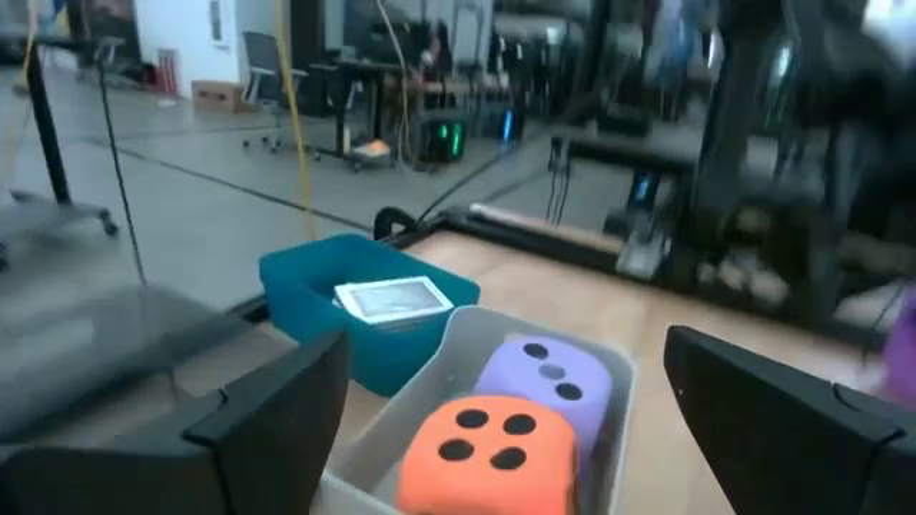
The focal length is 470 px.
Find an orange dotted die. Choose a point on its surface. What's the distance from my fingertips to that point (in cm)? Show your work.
Where the fingertips would meet: at (505, 343), depth ≈ 11.0 cm
Orange dotted die: at (488, 465), depth ≈ 21.6 cm
Ahead = object depth - fingertip depth = 21.6 - 11.0 = 10.6 cm
Right of the fingertips ≈ 0.2 cm
Down from the fingertips ≈ 7.6 cm
Straight-line distance = √(ahead² + right² + down²) = √(10.6² + 0.2² + 7.6²) = 13.0 cm
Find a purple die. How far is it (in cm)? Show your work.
Position in the image: (541, 371)
Edge pixels: (497, 350), (603, 420)
Size in the image = √((603 - 497)² + (420 - 350)²) = 127 px
Real size ≈ 8.0 cm
Distance = focal length × real size / size in the image = 470 × 8.0 / 127 = 29.6 cm
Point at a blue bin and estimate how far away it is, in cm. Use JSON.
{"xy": [296, 293], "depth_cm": 39.9}
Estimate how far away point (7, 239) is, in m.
2.074
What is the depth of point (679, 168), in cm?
95.2
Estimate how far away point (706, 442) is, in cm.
9.1
